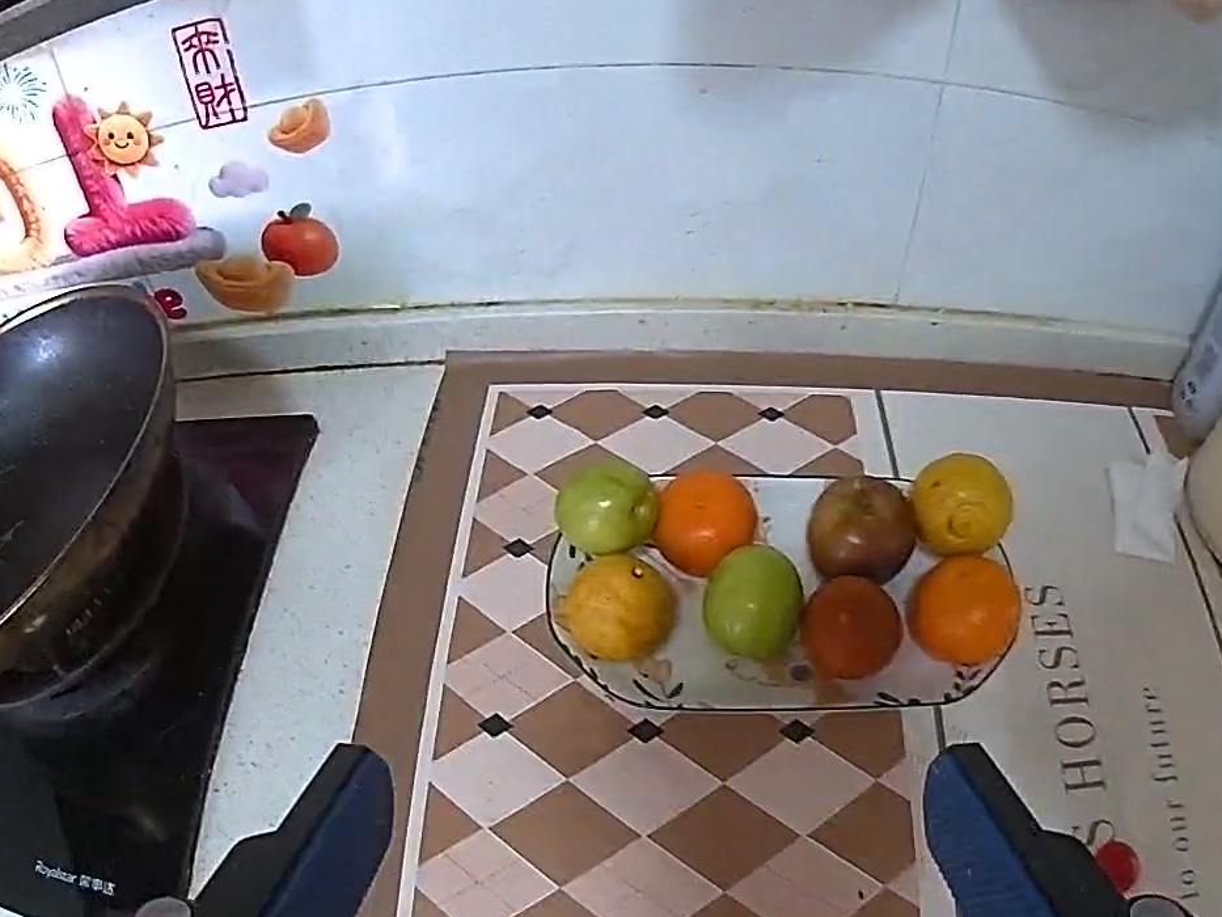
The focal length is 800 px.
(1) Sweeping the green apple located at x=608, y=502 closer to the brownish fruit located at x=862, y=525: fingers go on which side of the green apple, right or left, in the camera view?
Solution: left
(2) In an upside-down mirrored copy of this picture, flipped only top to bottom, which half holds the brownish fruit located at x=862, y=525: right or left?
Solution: right
